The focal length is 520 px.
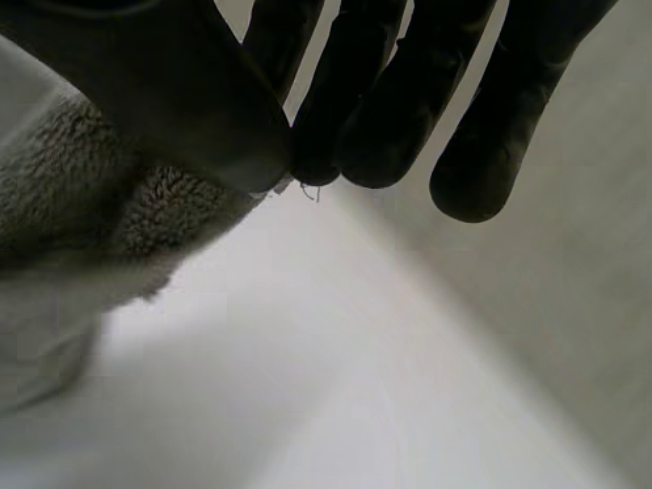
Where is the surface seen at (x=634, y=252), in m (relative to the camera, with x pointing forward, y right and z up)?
(0.553, 0.323, -0.008)

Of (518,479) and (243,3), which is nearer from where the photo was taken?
(518,479)

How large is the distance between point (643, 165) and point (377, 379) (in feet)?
1.155

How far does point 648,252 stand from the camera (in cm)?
54.6

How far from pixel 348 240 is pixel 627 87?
1.078ft

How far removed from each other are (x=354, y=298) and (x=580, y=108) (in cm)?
31.3

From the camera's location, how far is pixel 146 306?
0.350 meters

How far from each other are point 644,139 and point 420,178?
238 mm

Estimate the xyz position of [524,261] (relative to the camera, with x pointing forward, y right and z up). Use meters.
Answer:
(0.606, 0.228, -0.019)

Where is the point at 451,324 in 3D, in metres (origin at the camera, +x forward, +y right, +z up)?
(0.615, 0.147, -0.093)

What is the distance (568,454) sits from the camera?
22.85 inches

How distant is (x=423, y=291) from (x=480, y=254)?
0.082 metres

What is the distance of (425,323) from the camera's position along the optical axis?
578 millimetres

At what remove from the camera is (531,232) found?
0.596 m

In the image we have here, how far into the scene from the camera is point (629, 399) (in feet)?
1.908

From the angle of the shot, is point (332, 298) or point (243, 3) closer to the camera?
point (332, 298)

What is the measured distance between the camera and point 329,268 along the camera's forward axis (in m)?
0.532

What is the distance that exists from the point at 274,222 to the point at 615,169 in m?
0.360

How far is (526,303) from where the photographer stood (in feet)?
2.012

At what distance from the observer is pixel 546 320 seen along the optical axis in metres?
0.607
